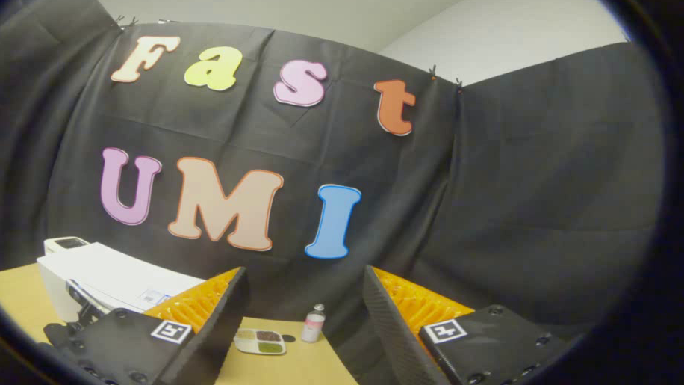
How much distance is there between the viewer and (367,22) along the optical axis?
171.3 centimetres

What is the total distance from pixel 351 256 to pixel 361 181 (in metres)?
0.333

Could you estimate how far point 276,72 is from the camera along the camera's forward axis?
2.610ft

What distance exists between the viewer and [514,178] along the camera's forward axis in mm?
672

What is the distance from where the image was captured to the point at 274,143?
0.795 m

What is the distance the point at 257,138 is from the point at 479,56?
131.3 cm

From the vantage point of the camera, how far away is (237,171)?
2.476 ft

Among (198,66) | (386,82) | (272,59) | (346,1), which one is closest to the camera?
(198,66)

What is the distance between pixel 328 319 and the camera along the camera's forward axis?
2.901 ft

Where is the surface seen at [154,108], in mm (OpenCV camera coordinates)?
(-663, -330, 609)

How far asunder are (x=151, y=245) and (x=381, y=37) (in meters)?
2.631

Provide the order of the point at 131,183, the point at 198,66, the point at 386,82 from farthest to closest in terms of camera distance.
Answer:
the point at 386,82 → the point at 198,66 → the point at 131,183

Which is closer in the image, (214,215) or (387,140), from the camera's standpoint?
(214,215)

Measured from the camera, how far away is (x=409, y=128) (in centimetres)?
93.6

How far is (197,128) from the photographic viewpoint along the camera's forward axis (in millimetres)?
686

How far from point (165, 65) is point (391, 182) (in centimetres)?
105.7

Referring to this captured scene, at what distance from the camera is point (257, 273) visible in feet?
2.577

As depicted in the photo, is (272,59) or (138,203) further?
(272,59)

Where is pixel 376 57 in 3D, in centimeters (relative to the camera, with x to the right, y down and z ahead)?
(18.1, -68.3, 92.3)

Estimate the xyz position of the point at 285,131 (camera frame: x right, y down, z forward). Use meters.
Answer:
(-0.198, -0.246, 0.807)

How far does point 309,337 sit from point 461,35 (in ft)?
6.609

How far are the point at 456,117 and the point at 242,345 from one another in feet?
4.341

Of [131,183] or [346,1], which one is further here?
[346,1]
